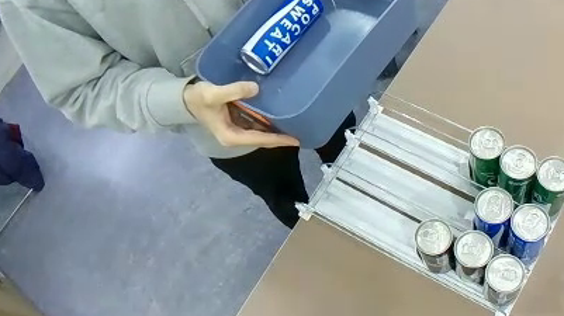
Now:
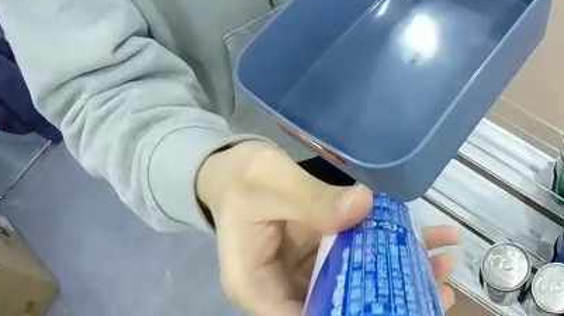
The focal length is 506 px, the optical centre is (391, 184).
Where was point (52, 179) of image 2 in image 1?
[36, 225]
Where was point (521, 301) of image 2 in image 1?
[453, 268]
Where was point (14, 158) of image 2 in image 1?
out of view
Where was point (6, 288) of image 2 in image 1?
out of view
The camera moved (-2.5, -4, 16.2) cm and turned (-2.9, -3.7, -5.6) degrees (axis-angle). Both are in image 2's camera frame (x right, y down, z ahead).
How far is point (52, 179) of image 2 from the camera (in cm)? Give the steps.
Match in image 1: (36, 225)
Lens distortion: too large to triangulate
Depth ≈ 195.5 cm
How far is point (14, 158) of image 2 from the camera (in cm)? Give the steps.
Match in image 1: out of view, so can't triangulate
Depth ≈ 205.7 cm
